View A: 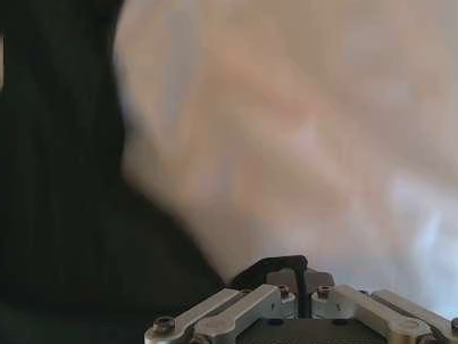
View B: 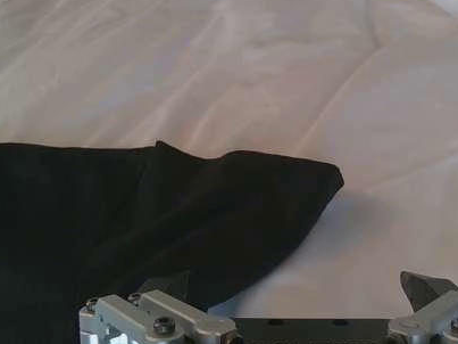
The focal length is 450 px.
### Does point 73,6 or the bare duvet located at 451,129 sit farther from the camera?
point 73,6

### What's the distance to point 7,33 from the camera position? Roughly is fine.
728mm

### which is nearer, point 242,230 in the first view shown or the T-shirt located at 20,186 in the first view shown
point 242,230 in the first view shown

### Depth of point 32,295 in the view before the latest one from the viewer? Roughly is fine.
369mm

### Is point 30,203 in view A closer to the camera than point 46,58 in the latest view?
yes

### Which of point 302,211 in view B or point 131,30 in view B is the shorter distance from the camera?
point 302,211 in view B

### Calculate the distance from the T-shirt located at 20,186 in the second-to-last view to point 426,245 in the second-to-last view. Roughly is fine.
344mm

